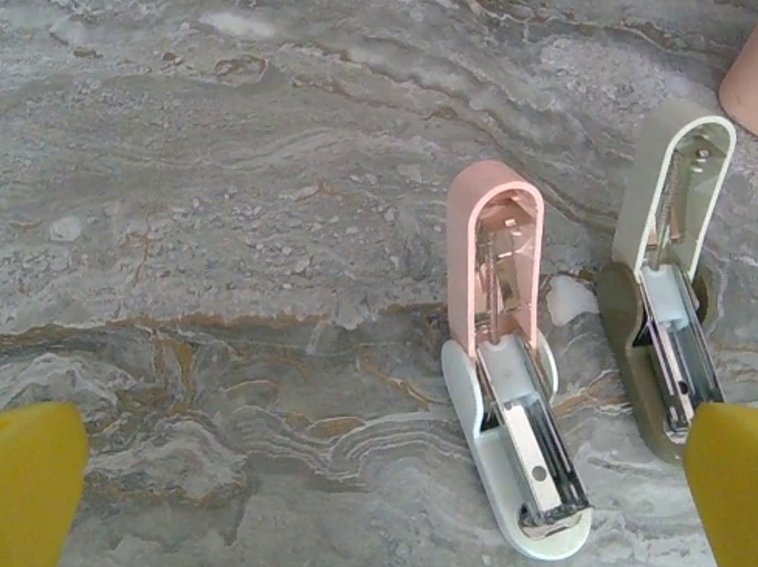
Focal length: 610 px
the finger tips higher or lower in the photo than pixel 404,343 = lower
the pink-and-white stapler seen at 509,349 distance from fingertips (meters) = 0.099
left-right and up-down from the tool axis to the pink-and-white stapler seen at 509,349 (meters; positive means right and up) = 0.038, -0.045
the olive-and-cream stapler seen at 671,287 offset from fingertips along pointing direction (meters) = 0.102
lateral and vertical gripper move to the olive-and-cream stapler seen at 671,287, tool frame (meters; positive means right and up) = 0.095, -0.038
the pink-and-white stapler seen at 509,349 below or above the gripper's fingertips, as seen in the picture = above
